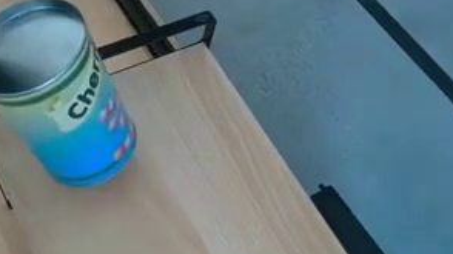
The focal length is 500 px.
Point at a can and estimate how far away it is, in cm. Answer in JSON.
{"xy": [45, 79], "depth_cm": 25.6}
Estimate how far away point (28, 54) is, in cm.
26.6
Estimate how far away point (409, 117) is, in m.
1.639
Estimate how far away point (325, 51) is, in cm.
172.3
